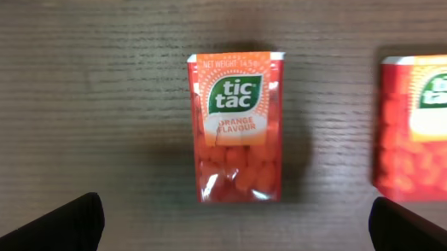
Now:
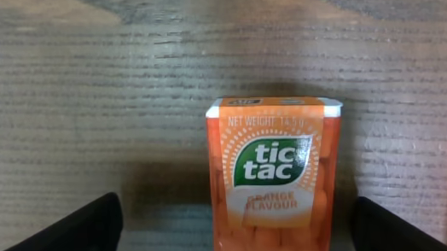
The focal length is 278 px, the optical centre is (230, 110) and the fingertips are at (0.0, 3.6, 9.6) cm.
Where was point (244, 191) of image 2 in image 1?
[216, 117]
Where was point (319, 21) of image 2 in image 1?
out of view
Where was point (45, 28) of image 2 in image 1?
[64, 4]
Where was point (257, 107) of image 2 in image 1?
[223, 54]
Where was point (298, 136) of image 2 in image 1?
[253, 74]
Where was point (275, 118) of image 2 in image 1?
[236, 61]
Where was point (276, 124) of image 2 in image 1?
[237, 65]
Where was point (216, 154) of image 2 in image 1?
[195, 90]
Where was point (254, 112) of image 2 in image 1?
[222, 57]
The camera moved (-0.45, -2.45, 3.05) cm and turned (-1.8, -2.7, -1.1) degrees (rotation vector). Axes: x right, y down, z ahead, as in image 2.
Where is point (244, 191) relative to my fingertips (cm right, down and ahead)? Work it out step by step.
In image 1: (216, 117)
Lens distortion: small
Corrected for the turn = (216, 117) rotated by (1.8, 2.7, 1.1) degrees = (229, 108)
Parallax in y = 108 - 191 = -83 px
Pixels from centre = 108 - 110 = -2 px
Depth = (focal length * move down - pixels from centre * move ahead) / parallax = (278 * (-2.45) - (-2) * 3.05) / (-83) = (-681.1 - (-6.1)) / (-83) = -675 / (-83) = 8.1 cm
Right of the camera = (x - centre x) * depth / focal length = (244 - 230) * 8.1 / 278 = 0.4 cm
Down from the camera = (y - centre y) * depth / focal length = (191 - 110) * 8.1 / 278 = 2.4 cm
From the fingertips = (right, down, depth) - fingertips = (0.4, 2.4, 8.1) - (0.0, 3.6, 9.6) = (0.4, -1.2, -1.5) cm
Between the fingers? maybe
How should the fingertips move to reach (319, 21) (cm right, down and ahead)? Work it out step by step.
In image 1: out of view, so can't triangulate
Estimated depth ~ 8.6 cm
Right of the camera = (x - centre x) * depth / focal length = (319 - 230) * 8.6 / 278 = 2.8 cm
Down from the camera = (y - centre y) * depth / focal length = (21 - 110) * 8.6 / 278 = -2.8 cm
From the fingertips = (right, down, depth) - fingertips = (2.8, -2.8, 8.6) - (0.0, 3.6, 9.6) = (2.8, -6.4, -1.0) cm
Between the fingers? no
